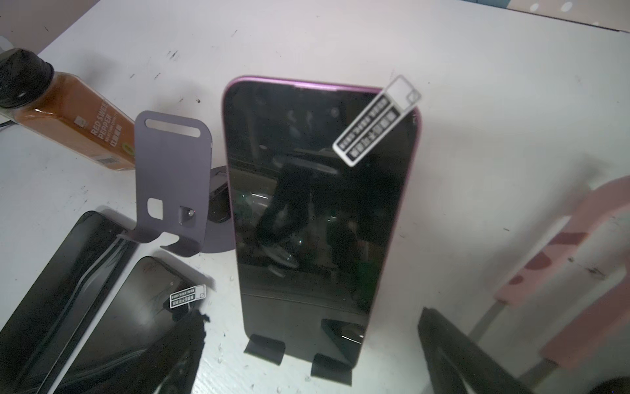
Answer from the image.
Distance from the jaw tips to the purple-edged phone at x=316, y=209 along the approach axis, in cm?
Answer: ~1.6 cm
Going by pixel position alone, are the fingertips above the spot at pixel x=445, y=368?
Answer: yes
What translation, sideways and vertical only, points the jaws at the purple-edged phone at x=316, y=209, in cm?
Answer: 0.2 cm right, 4.1 cm up
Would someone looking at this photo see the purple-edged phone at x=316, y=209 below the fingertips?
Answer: no
